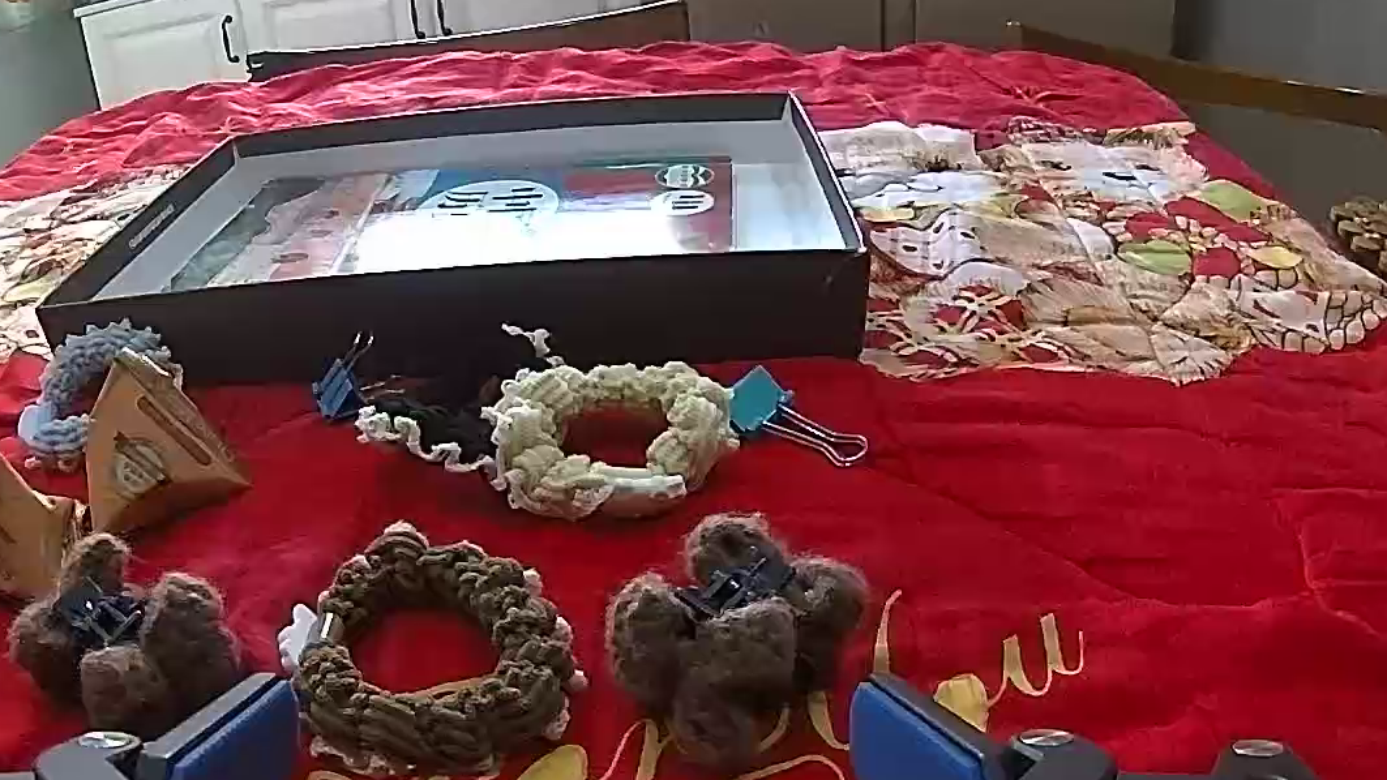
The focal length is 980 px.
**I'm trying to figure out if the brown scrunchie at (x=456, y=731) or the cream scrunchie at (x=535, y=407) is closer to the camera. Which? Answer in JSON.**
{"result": "brown scrunchie"}

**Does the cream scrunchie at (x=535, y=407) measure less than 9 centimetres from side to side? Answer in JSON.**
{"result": true}

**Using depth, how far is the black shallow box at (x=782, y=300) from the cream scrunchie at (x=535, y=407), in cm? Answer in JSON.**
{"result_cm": 10.0}

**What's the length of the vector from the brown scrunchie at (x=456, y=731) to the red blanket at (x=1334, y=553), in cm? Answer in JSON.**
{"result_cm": 25.2}

